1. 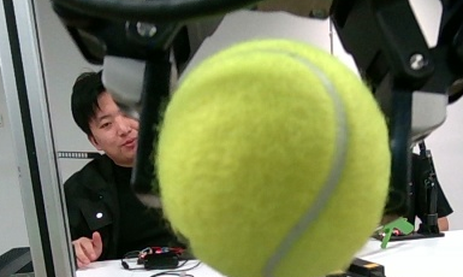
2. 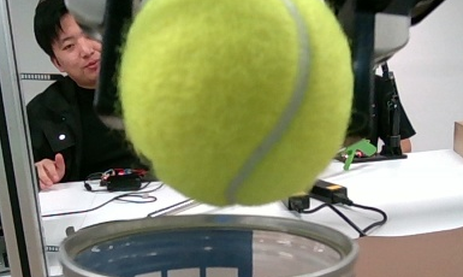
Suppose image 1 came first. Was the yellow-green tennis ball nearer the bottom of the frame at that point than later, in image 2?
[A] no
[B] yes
B
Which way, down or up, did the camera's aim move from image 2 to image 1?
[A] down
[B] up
B
